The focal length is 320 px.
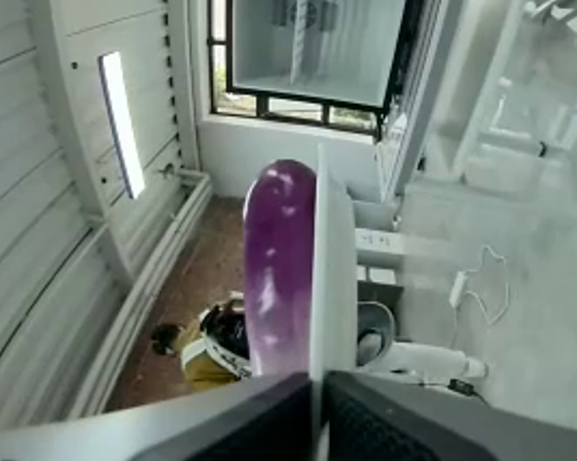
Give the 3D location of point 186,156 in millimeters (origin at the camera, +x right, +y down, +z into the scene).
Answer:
(-1435, -1024, 4433)

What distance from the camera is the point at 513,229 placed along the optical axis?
54.83 inches

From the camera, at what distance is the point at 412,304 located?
2.778 metres

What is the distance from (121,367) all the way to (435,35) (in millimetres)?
3458

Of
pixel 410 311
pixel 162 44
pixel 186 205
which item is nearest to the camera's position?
pixel 410 311

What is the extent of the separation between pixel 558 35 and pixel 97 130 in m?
3.267

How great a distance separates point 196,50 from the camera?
3593 mm

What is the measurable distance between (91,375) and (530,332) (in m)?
3.227

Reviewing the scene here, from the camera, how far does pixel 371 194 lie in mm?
4042

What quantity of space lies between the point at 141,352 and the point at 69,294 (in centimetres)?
90.3

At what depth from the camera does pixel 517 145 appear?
122.2cm

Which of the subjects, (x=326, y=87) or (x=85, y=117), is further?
(x=85, y=117)

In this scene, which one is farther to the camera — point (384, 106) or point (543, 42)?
point (543, 42)

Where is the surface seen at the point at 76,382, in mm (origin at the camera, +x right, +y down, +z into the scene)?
(-2046, 1438, 2732)

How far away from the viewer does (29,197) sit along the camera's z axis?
2060 millimetres

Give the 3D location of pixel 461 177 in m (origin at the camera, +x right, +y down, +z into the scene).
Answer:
(0.535, -0.164, 0.913)

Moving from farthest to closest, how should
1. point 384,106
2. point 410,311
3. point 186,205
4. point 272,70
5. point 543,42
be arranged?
point 186,205 > point 410,311 > point 543,42 > point 272,70 > point 384,106

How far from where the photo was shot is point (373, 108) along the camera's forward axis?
2.839 ft

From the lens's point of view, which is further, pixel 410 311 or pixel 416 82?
pixel 410 311

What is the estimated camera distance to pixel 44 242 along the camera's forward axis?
2.286 metres

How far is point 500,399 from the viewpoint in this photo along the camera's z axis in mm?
1262

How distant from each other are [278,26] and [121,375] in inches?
127.26

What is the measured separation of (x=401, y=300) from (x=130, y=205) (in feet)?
9.844
